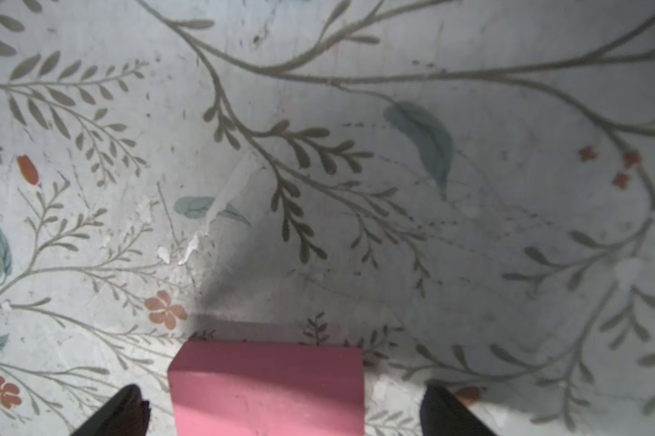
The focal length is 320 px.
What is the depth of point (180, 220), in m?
0.10
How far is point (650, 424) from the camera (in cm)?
9.5
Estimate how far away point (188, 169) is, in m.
0.10
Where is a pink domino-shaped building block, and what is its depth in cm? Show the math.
Pixel: (257, 397)
Edge pixels: (171, 394), (363, 404)
Size in pixels = sqrt((363 - 171)**2 + (404 - 394)**2) = 192 px
Real size ~ 5.8 cm
Distance from the camera = focal length * real size / size in pixels = 320 * 5.8 / 192 = 9.7 cm
